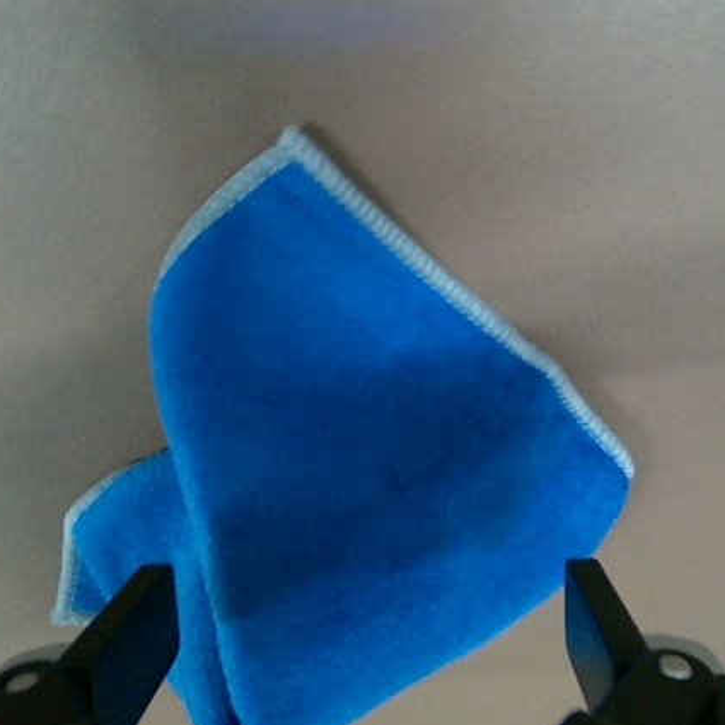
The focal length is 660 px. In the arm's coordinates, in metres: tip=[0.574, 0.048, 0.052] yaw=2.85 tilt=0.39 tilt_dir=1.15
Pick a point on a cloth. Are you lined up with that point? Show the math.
Cloth: at (381, 476)
Where the gripper would land: (373, 570)
Error right in the image ≈ 0.000 m
Error up in the image ≈ 0.010 m
Image right, in the arm's axes = (cos(yaw), sin(yaw)) = (cos(2.85), sin(2.85)) = (-0.958, 0.287)
Image up, in the arm's axes = (-sin(yaw), cos(yaw)) = (-0.287, -0.958)
Move = error right · image right + error up · image up = 0.000 · (-0.958, 0.287) + 0.010 · (-0.287, -0.958) = (-0.003, -0.010) m
New position = tip + move = (0.574, 0.048) + (-0.003, -0.010) = (0.571, 0.038) m
Length of the move = √((-0.003)² + (-0.010)²) = 0.010 m
Lined up (within 0.02 m)? 0.010 < 0.02, so yes
